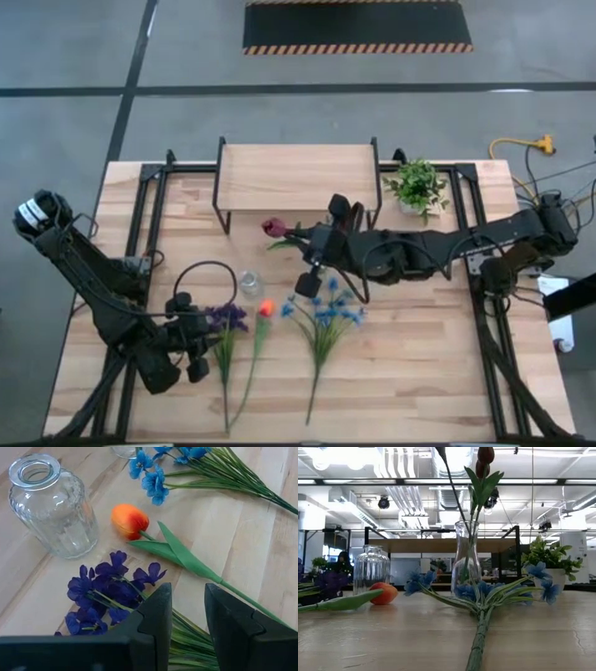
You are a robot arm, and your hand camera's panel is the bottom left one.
To line up with the purple flowers seen at (106, 589), the gripper must shift left.
The distance between the lens and the purple flowers seen at (106, 589) is 19.3 cm.
